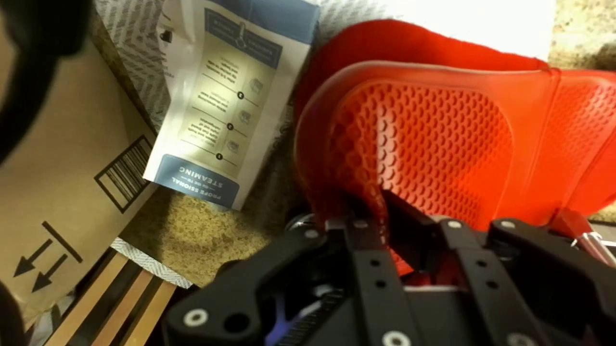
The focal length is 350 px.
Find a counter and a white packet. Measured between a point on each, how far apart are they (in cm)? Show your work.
Counter: at (217, 236), depth ≈ 43.4 cm
White packet: at (230, 105), depth ≈ 27.9 cm
Gap in the image plane ≈ 14.1 cm
Depth gap = 43.4 - 27.9 = 15.5 cm
Straight-line distance = sqrt(gap in the image plane^2 + depth gap^2) = sqrt(14.1^2 + 15.5^2) = 21.0 cm
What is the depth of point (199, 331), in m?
0.079
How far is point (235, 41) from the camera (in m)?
0.254
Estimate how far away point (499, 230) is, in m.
0.118
